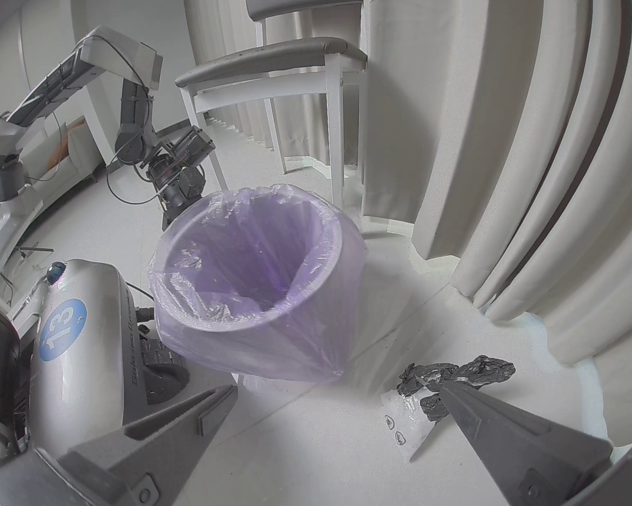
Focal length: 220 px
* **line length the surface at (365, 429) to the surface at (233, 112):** 1.922 meters
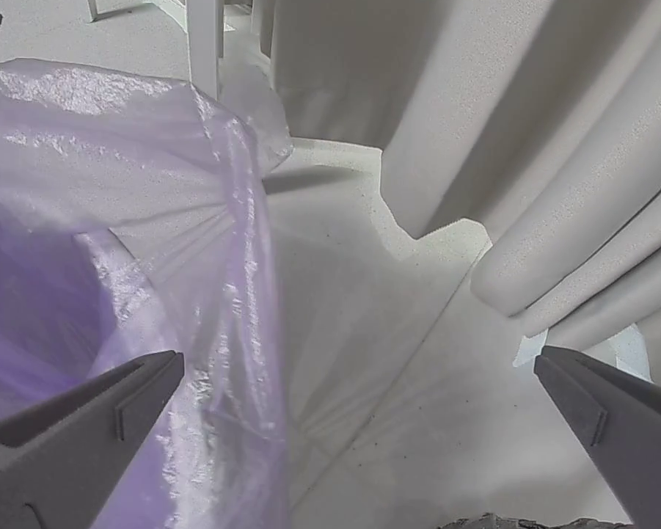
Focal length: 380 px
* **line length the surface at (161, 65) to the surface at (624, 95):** 0.615 meters
